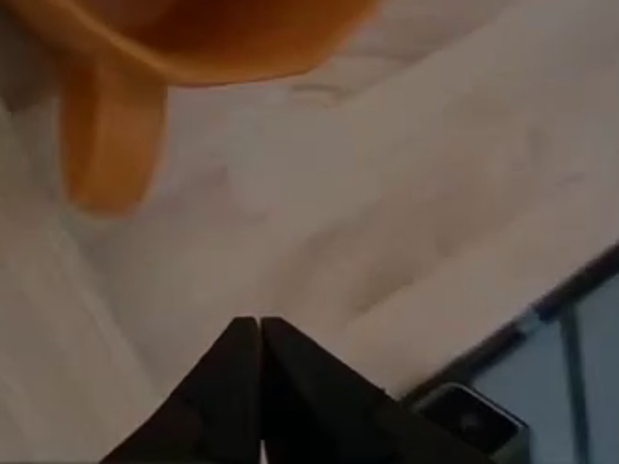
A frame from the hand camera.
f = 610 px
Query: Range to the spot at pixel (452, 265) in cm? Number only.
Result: 31.7
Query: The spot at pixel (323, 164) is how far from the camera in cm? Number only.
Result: 25.5
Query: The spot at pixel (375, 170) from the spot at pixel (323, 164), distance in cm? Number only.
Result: 2.9
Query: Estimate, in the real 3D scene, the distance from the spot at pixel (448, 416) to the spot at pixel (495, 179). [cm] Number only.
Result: 11.7
